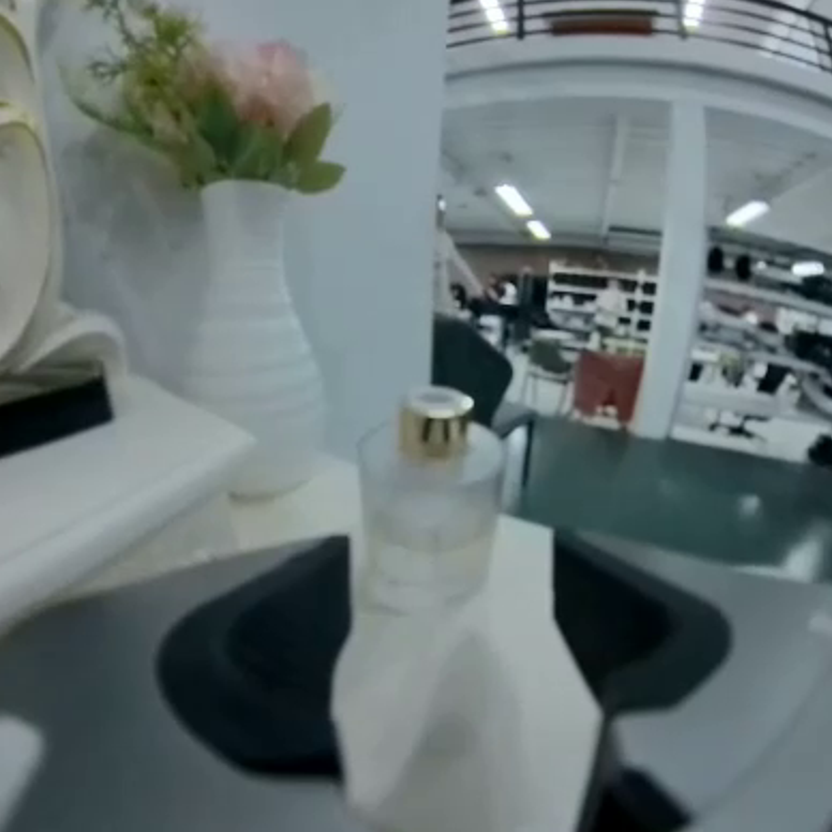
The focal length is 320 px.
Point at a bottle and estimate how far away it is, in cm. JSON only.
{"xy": [429, 466], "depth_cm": 12.3}
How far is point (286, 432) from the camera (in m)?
0.193
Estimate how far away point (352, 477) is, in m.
0.236
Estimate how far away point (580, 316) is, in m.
3.943
